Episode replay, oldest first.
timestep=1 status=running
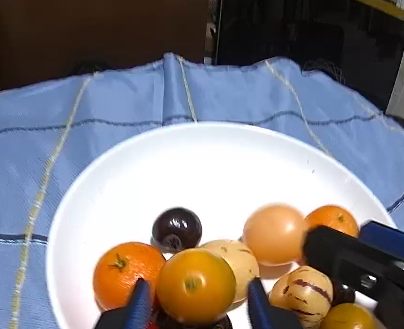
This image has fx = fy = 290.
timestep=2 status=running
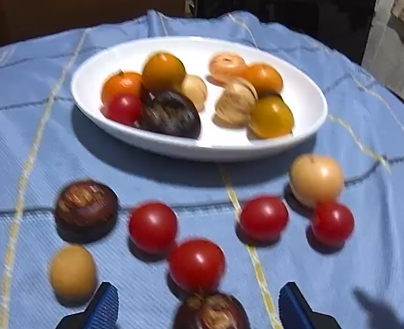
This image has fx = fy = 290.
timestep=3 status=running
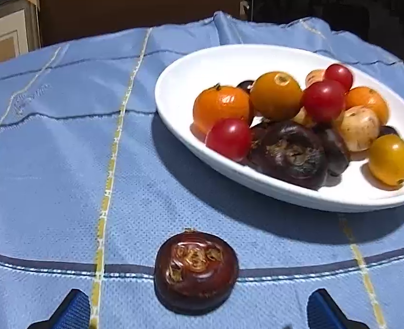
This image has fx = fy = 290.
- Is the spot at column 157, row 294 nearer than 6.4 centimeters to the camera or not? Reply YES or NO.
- NO
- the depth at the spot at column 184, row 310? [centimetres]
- approx. 13.2 centimeters
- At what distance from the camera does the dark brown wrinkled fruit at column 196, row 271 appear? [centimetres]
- approx. 12.8 centimeters
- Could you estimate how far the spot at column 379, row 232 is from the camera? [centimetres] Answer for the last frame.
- approx. 17.3 centimeters
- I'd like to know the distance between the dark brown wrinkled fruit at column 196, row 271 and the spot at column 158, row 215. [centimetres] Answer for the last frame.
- approx. 6.0 centimeters
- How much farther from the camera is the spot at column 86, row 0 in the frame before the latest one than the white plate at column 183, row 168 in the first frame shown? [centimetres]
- 77.3 centimeters
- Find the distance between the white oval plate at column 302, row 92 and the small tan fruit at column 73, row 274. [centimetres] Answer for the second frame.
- approx. 29.5 centimeters
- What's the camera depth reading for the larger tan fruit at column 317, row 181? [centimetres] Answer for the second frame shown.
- approx. 19.3 centimeters
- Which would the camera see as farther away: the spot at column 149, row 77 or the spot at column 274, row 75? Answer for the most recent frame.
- the spot at column 149, row 77
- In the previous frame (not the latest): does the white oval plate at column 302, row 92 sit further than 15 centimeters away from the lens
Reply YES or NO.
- YES
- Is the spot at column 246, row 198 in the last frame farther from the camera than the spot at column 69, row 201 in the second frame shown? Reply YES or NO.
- YES
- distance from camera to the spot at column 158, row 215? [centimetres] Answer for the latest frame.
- approx. 18.1 centimeters
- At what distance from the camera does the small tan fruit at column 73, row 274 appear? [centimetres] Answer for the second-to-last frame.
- approx. 12.9 centimeters
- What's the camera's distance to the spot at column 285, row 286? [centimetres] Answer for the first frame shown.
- approx. 14.6 centimeters
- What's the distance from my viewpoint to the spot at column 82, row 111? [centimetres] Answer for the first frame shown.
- approx. 34.7 centimeters
